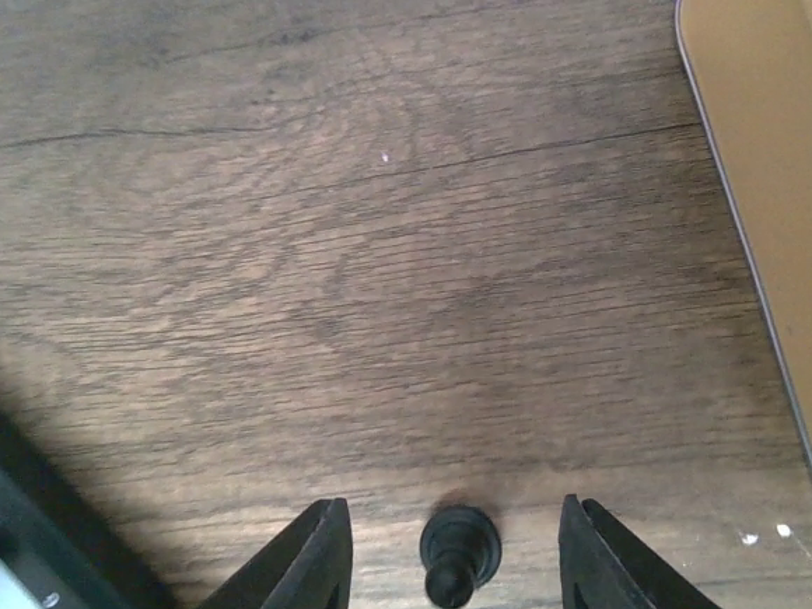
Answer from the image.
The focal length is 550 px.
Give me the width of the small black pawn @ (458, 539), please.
0.018 m

